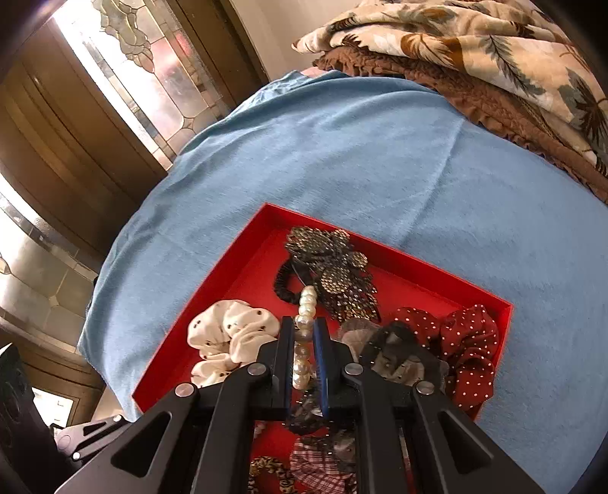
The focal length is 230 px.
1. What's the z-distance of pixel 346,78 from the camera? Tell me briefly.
From the viewpoint of this photo, pixel 346,78 is 330 mm away.
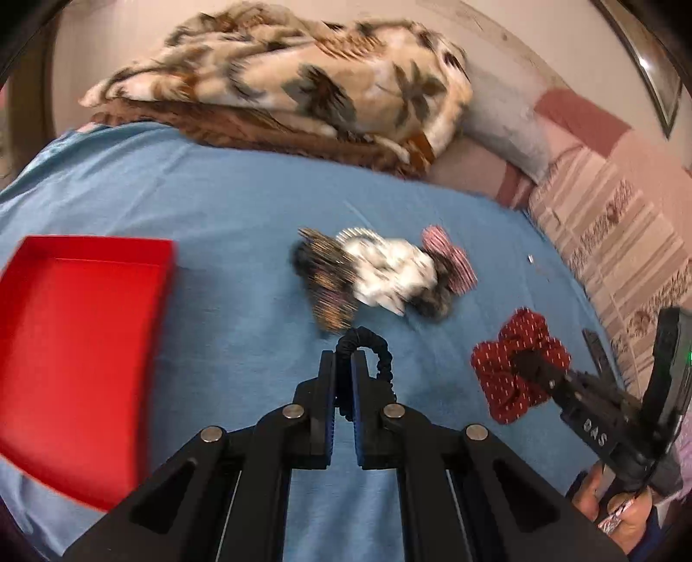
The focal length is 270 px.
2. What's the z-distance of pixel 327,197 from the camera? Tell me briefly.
From the viewpoint of this photo, pixel 327,197 is 392 mm away.
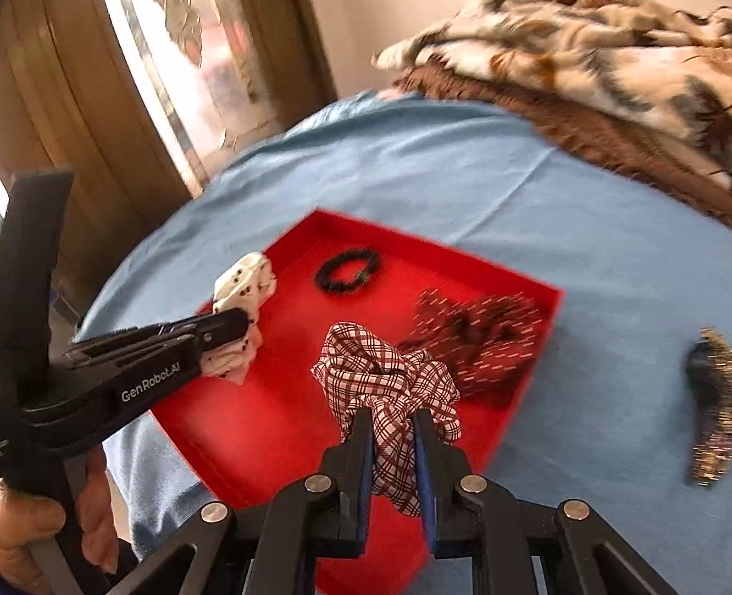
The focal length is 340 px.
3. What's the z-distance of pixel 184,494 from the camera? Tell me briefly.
From the viewpoint of this photo, pixel 184,494 is 180 mm away.
